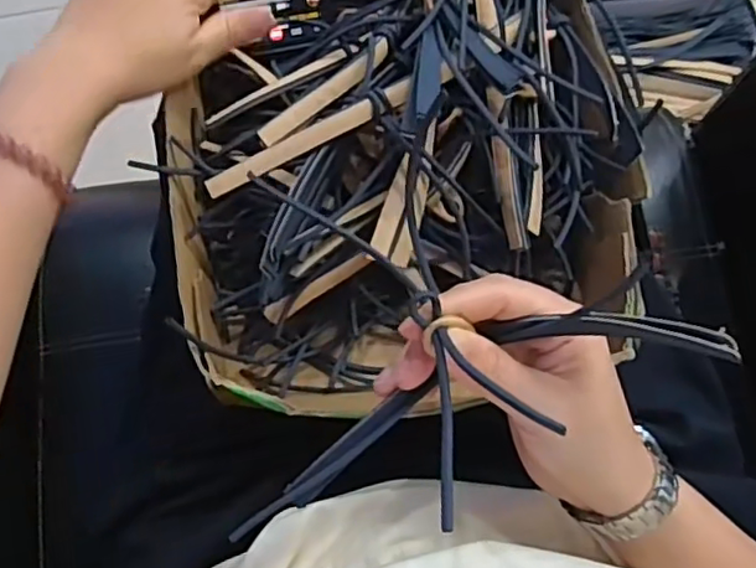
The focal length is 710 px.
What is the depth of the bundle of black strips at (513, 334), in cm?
26.2
